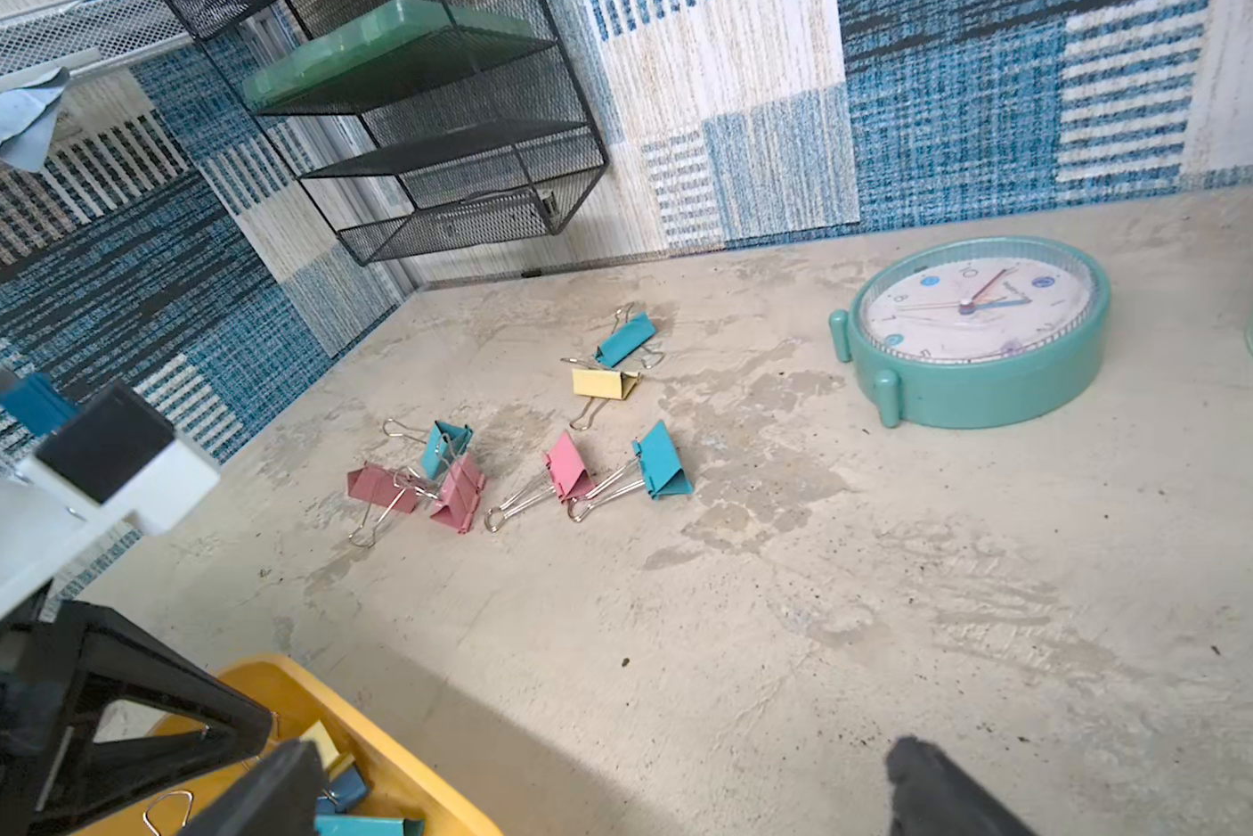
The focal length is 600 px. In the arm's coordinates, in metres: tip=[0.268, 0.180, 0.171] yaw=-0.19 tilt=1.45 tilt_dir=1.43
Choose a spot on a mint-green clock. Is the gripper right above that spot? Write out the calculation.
Mint-green clock: at (979, 327)
Going straight down, the gripper lands: below the picture
Gap right in the picture ≈ 0.174 m
Gap up in the picture ≈ 0.254 m
Picture right, in the arm's axes = (cos(yaw), sin(yaw)) = (cos(-0.19), sin(-0.19)) = (0.982, -0.189)
Picture up, in the arm's axes = (-sin(yaw), cos(yaw)) = (0.189, 0.982)
Move = gap right × picture right + gap up × picture up = 0.174 × (0.982, -0.189) + 0.254 × (0.189, 0.982) = (0.219, 0.217) m
Target = tip + move = (0.268, 0.180) + (0.219, 0.217) = (0.487, 0.397) m
Distance to move = √(0.219² + 0.217²) = 0.308 m
Lined up (within 0.02 m)? 0.308 ≥ 0.02, so no
